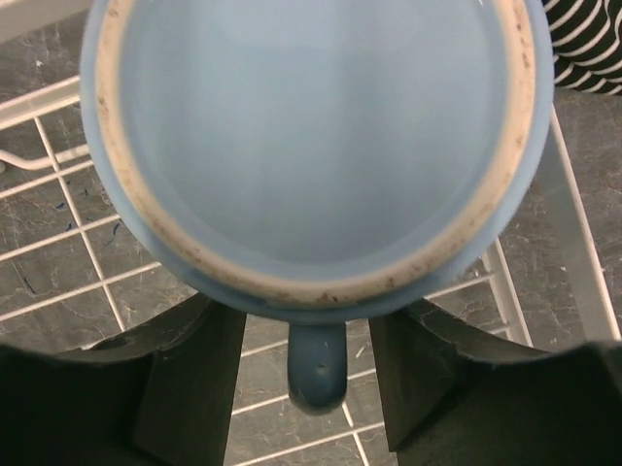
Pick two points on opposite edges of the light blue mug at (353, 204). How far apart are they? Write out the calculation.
True size ≈ 8.5 cm
Edges: (114, 204), (518, 204)
Size in the image = 518 − 114 = 404 px
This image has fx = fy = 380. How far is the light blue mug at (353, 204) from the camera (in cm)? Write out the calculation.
Distance from the camera = focal length × true size ÷ size in the image = 380 × 8.5 ÷ 404 = 8.0 cm
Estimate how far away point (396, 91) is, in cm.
7.8
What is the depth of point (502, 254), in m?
0.21
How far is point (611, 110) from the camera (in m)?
0.20
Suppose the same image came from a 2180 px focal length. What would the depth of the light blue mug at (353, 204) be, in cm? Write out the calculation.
Distance from the camera = focal length × true size ÷ size in the image = 2180 × 8.5 ÷ 404 = 45.9 cm
